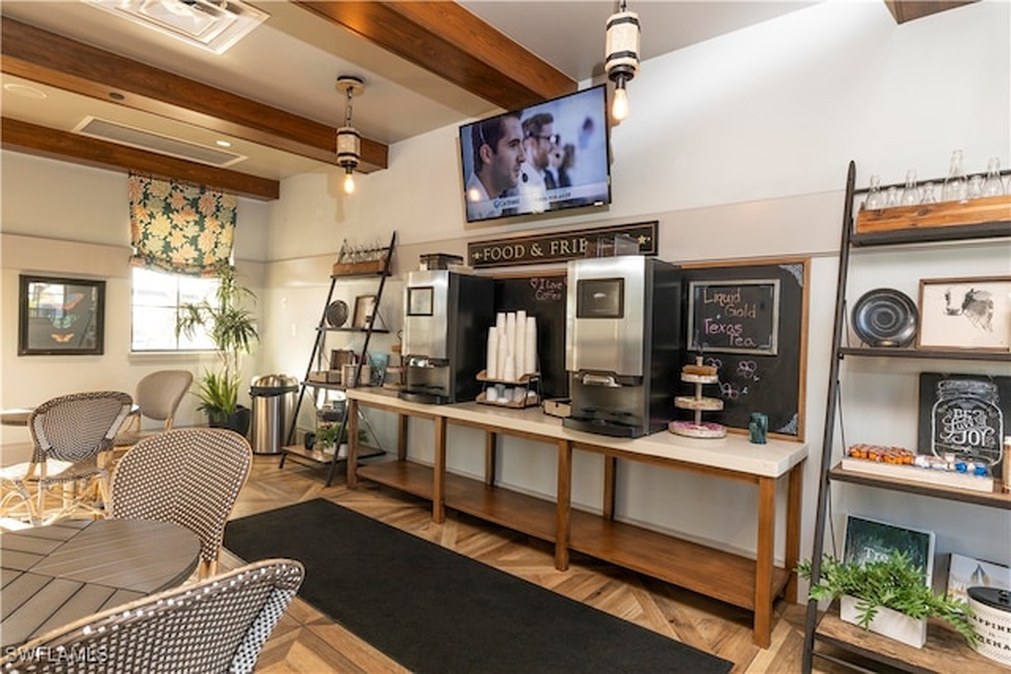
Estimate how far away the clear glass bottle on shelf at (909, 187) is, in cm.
223.6
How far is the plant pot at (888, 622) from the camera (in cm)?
197.3
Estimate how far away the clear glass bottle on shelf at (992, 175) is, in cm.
206.9
